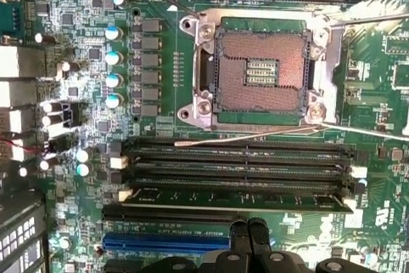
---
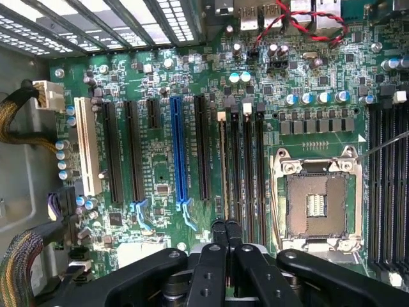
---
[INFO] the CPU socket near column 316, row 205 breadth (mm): 77
